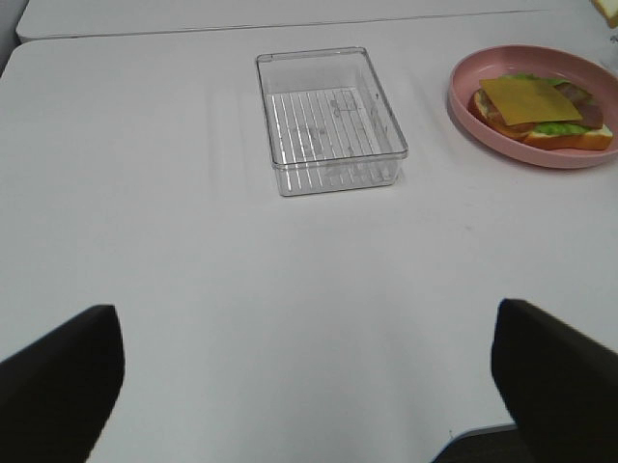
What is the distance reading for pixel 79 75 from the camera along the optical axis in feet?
1.996

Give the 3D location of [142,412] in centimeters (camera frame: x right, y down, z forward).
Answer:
(-11.7, 14.4, 34.2)

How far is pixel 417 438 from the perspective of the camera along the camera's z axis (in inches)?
13.13

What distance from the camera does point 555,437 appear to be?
96 millimetres

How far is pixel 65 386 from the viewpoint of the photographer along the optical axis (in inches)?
3.70

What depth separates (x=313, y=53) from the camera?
56.3 centimetres

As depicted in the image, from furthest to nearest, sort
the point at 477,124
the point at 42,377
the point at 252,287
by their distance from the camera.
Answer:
the point at 477,124 → the point at 252,287 → the point at 42,377

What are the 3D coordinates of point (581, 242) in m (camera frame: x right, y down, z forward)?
(0.256, 0.030, 0.449)

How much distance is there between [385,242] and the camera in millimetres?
445

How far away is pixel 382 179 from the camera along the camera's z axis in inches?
19.25

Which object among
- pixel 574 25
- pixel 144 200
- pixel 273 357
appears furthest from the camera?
pixel 574 25

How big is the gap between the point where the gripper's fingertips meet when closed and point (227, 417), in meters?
0.255

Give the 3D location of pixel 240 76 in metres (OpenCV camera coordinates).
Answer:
(-0.085, -0.172, 0.615)

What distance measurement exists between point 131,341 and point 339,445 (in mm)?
176

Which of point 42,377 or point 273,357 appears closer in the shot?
point 42,377

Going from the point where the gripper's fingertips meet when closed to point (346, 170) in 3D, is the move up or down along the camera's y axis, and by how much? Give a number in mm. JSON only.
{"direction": "up", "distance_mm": 71}

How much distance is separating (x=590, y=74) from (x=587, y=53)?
9.8cm

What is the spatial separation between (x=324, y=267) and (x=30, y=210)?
11.37 inches

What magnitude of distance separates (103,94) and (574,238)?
1.781 ft

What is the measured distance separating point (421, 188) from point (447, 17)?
0.364 m

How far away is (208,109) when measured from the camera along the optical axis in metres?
0.569

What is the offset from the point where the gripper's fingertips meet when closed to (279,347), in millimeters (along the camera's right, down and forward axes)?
(-22, 76, 254)

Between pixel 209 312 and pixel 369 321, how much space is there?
5.21 inches

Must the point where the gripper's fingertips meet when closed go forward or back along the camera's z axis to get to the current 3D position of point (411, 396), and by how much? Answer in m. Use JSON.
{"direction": "forward", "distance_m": 0.231}

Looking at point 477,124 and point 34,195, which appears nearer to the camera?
point 34,195

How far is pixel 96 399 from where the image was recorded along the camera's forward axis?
10.6 centimetres

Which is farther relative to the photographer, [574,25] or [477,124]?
[574,25]
